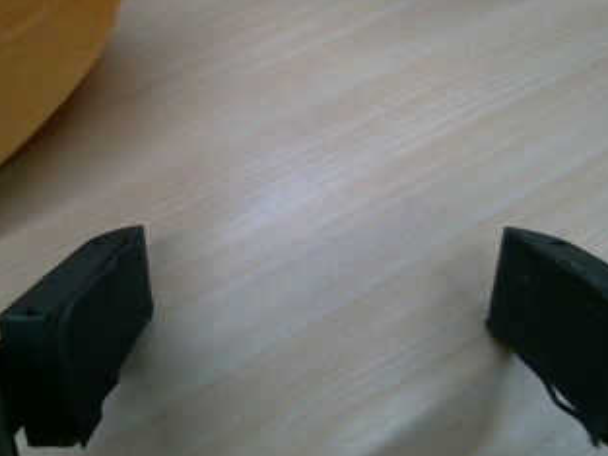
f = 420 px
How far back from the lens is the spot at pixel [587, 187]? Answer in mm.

Maybe 125 millimeters.

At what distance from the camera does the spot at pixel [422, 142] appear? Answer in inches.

Roughly 5.1 inches.

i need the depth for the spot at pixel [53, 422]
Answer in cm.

Maybe 6.0 centimeters.

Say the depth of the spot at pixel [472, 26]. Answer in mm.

155 millimeters from the camera.

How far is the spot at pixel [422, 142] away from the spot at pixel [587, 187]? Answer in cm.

That's roughly 4.8 centimeters.

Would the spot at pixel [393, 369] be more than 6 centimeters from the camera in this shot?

yes

